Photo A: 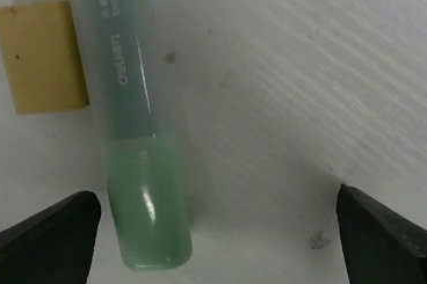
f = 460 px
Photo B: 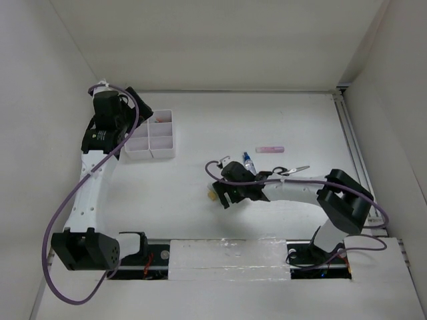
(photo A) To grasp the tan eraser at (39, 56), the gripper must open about 2.3 cm.
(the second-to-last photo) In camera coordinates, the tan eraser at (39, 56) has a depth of 13.4 cm.
